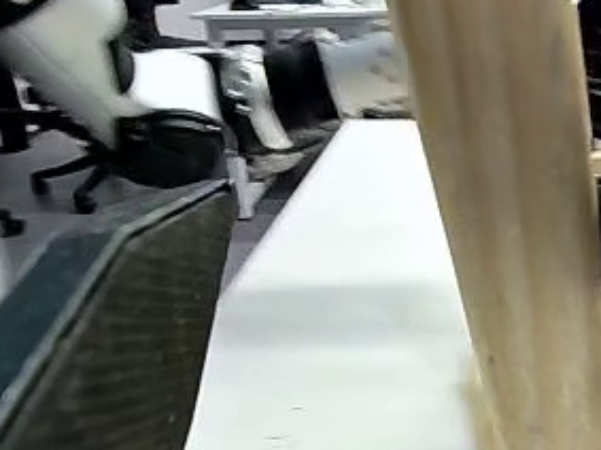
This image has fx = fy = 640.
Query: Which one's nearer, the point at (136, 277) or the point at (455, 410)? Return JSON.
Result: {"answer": "point at (136, 277)"}
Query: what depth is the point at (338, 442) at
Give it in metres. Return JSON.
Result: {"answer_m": 0.340}
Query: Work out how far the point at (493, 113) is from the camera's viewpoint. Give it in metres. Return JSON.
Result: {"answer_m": 0.088}
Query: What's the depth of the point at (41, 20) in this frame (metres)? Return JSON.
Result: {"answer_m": 0.346}
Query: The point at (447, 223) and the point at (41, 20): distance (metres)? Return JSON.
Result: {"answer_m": 0.309}
